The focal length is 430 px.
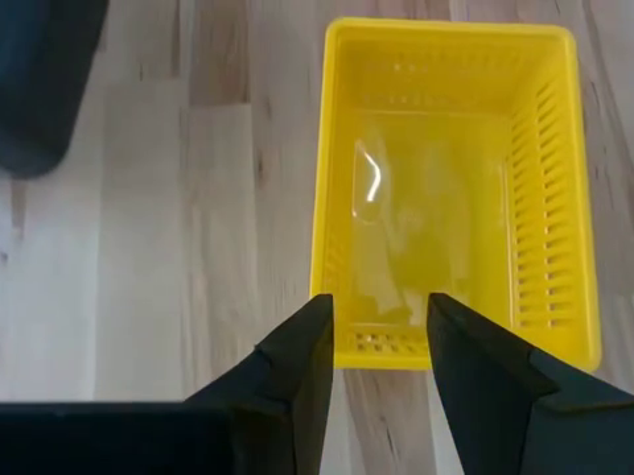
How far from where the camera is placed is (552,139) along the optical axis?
0.644 feet

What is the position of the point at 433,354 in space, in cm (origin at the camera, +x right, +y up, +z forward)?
(2.7, -2.7, 9.8)

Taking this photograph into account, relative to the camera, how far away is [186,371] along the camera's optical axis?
23.3cm

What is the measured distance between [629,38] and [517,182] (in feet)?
0.46

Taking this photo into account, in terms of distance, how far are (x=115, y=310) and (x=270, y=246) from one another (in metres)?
0.09

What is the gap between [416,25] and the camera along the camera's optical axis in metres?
0.20

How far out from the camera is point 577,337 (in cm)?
16.5

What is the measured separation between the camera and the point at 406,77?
0.754 feet

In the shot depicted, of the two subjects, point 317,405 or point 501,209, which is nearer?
point 317,405

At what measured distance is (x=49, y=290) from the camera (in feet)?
0.81

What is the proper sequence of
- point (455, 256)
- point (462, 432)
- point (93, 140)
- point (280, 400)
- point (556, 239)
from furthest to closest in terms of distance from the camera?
point (93, 140), point (455, 256), point (556, 239), point (462, 432), point (280, 400)

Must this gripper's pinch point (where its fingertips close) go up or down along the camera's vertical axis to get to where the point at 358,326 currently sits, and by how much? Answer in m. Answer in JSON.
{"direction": "down", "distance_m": 0.028}

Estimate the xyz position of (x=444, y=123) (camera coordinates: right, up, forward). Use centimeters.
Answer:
(7.7, 6.9, 25.3)

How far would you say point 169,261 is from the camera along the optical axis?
0.810ft

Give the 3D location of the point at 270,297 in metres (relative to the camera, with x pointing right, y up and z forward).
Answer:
(-0.026, -0.033, 0.240)

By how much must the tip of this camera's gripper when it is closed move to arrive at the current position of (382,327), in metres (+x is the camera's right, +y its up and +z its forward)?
(0.018, -0.029, 0.122)

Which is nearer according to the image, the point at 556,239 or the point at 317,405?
the point at 317,405

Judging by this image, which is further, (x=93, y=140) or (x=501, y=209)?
(x=93, y=140)

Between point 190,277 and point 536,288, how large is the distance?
0.18m

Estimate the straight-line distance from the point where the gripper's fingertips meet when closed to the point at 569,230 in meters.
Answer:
0.12

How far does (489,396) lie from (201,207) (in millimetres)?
211

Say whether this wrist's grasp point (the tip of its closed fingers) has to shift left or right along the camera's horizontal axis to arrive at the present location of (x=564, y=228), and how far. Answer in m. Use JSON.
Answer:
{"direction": "right", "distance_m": 0.091}

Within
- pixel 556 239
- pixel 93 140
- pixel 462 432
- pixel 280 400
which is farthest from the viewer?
pixel 93 140

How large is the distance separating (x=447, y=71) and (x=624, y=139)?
12.4 centimetres

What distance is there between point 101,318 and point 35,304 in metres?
0.04

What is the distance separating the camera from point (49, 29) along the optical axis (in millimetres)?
241

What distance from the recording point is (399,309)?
23.2 centimetres
